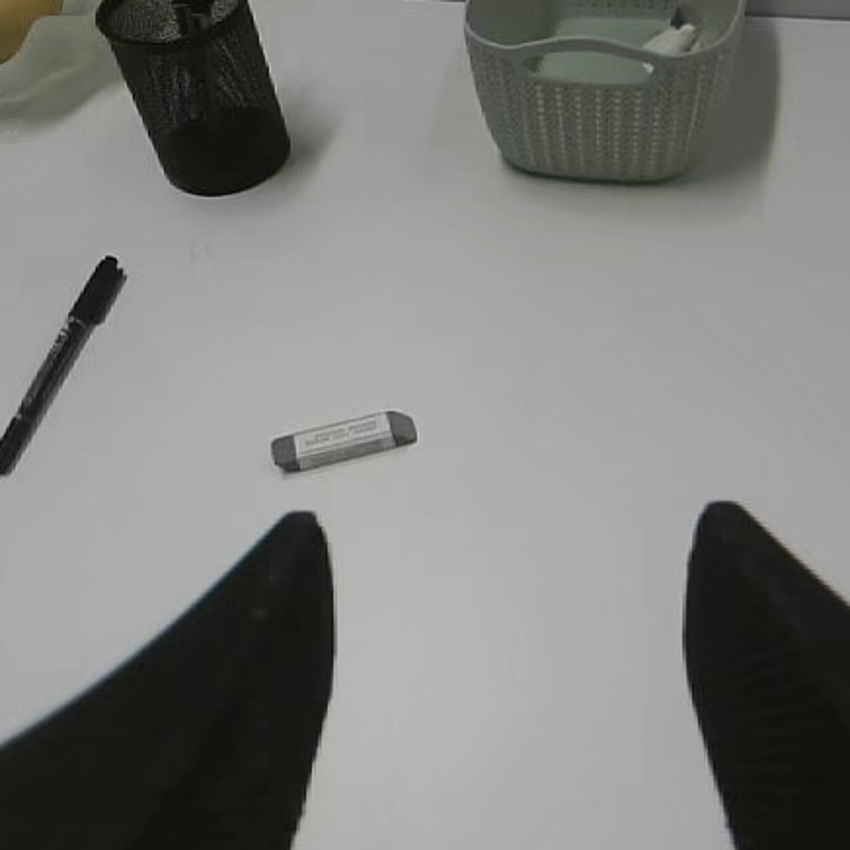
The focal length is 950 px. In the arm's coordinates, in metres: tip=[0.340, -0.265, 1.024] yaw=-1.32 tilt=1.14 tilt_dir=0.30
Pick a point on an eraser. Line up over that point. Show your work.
Eraser: pixel (359, 437)
Where the gripper would land: below the image
Error right in the image ≈ -0.087 m
Error up in the image ≈ 0.205 m
Image right, in the arm's axes = (cos(yaw), sin(yaw)) = (cos(-1.32), sin(-1.32)) = (0.248, -0.969)
Image up, in the arm's axes = (-sin(yaw), cos(yaw)) = (0.969, 0.248)
Move = error right × image right + error up × image up = -0.087 × (0.248, -0.969) + 0.205 × (0.969, 0.248) = (0.177, 0.135) m
New position = tip + move = (0.340, -0.265) + (0.177, 0.135) = (0.517, -0.130) m
Length of the move = √(0.177² + 0.135²) = 0.223 m
Lined up before the move (within 0.02 m)? 0.223 ≥ 0.02, so no
